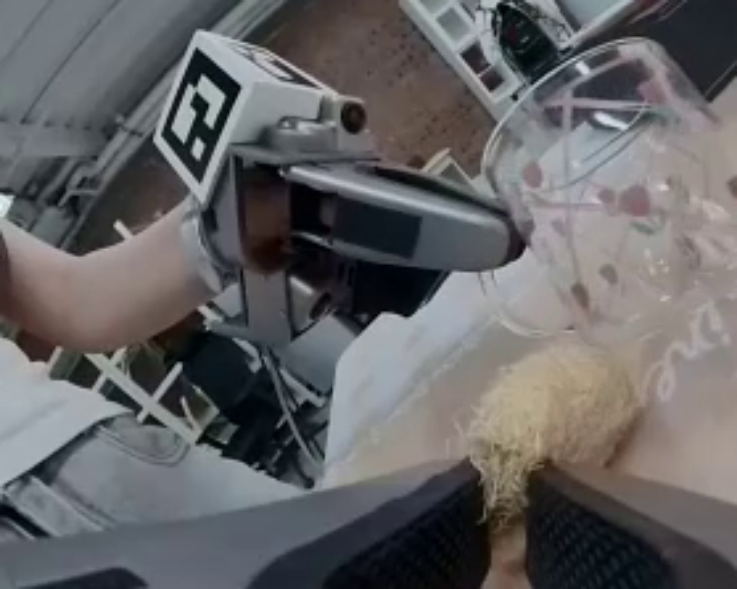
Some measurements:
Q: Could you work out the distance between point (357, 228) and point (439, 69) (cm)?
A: 334.4 centimetres.
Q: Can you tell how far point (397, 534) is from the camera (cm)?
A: 7.2 centimetres.
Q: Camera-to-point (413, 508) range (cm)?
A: 8.3 centimetres.
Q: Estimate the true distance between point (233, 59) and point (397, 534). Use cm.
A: 19.4 centimetres.
